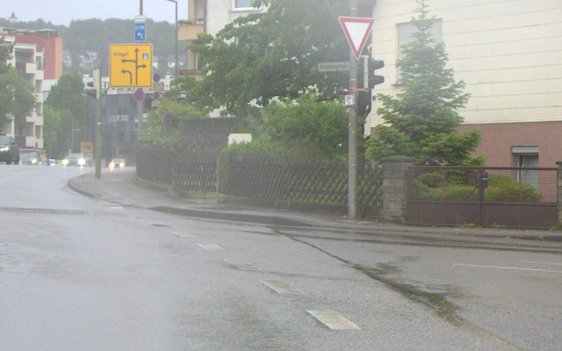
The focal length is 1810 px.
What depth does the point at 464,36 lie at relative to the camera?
1437 inches

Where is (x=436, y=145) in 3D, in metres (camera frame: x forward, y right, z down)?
(32.07, 2.75, -0.53)

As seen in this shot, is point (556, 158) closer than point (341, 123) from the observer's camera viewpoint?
Yes

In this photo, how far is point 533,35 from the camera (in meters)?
34.5

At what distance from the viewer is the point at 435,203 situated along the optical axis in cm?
3090

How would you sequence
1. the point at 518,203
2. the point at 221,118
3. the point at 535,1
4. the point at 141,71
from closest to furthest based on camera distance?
the point at 518,203 < the point at 535,1 < the point at 221,118 < the point at 141,71

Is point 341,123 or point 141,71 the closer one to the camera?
point 341,123

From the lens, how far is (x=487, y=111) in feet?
117

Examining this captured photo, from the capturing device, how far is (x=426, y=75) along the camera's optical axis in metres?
32.3

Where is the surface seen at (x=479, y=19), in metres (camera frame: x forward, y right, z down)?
(36.06, 3.94, -3.07)

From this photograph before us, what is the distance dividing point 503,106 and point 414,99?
10.3 feet

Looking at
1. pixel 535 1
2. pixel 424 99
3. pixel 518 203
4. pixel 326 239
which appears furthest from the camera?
pixel 535 1

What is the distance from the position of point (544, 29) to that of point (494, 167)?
194 inches

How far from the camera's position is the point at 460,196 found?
31.3 metres

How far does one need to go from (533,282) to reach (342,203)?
1396 centimetres

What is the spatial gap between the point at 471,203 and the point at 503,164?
16.2 feet

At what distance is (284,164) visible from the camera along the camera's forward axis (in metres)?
34.2

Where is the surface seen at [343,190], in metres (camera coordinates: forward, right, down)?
(32.68, 1.13, 0.27)

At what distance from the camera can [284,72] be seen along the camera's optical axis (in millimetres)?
42418

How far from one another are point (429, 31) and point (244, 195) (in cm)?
543

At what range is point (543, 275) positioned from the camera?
64.7 ft

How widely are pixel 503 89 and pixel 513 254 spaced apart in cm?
1238

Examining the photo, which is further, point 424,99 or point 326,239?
point 424,99
